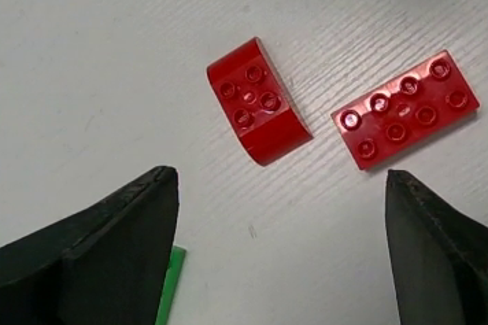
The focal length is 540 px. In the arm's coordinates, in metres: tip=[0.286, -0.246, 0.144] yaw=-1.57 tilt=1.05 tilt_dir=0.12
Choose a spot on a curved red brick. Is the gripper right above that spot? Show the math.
Curved red brick: at (259, 99)
Where the gripper would land: (342, 190)
Error right in the picture ≈ -0.038 m
Error up in the picture ≈ 0.045 m
Picture right, in the arm's axes = (cos(yaw), sin(yaw)) = (cos(-1.57), sin(-1.57)) = (0.001, -1.000)
Picture up, in the arm's axes = (-sin(yaw), cos(yaw)) = (1.000, 0.001)
Move = error right * picture right + error up * picture up = -0.038 * (0.001, -1.000) + 0.045 * (1.000, 0.001) = (0.045, 0.038) m
Goal = tip + move = (0.286, -0.246) + (0.045, 0.038) = (0.331, -0.208) m
Length of the move = sqrt(0.045^2 + 0.038^2) = 0.059 m
Lined up (within 0.02 m)? 0.059 >= 0.02, so no
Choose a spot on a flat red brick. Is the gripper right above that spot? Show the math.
Flat red brick: at (406, 110)
Where the gripper would land: (342, 190)
Error right in the picture ≈ 0.034 m
Error up in the picture ≈ 0.038 m
Picture right, in the arm's axes = (cos(yaw), sin(yaw)) = (cos(-1.57), sin(-1.57)) = (0.001, -1.000)
Picture up, in the arm's axes = (-sin(yaw), cos(yaw)) = (1.000, 0.001)
Move = error right * picture right + error up * picture up = 0.034 * (0.001, -1.000) + 0.038 * (1.000, 0.001) = (0.038, -0.034) m
Goal = tip + move = (0.286, -0.246) + (0.038, -0.034) = (0.324, -0.280) m
Length of the move = sqrt(0.038^2 + (-0.034)^2) = 0.051 m
Lined up (within 0.02 m)? 0.051 >= 0.02, so no
